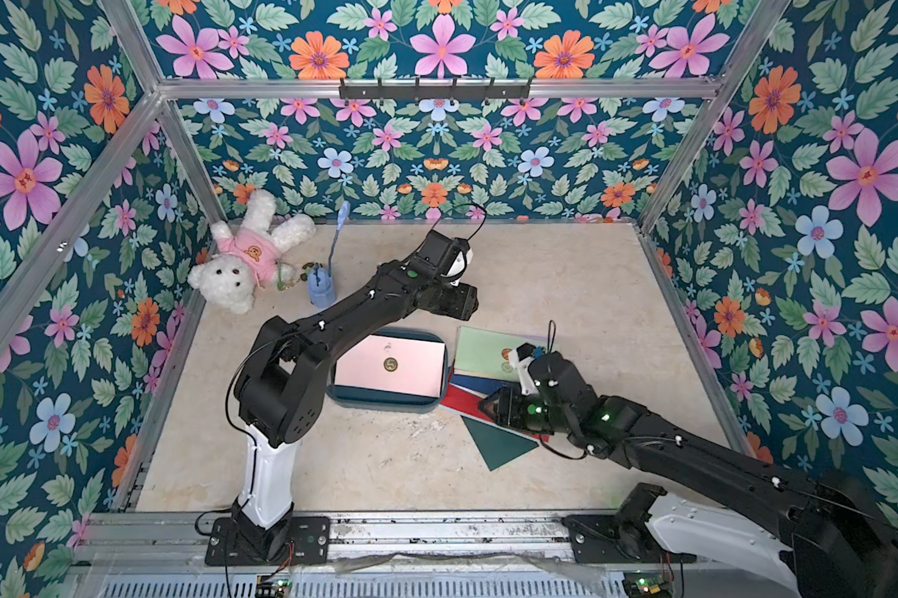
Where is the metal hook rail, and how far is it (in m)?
(379, 92), 0.933 m
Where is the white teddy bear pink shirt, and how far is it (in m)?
(243, 260), 1.032 m
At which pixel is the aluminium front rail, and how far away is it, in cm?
(123, 560), 77.1 cm
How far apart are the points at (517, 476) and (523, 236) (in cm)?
61.5
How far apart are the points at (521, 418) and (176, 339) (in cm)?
81.2
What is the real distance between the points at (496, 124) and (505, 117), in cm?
2.4
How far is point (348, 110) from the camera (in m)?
1.007
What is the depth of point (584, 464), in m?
0.840
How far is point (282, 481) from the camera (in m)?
0.612
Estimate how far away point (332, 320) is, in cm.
56.0
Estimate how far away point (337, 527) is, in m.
0.769
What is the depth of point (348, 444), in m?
0.866
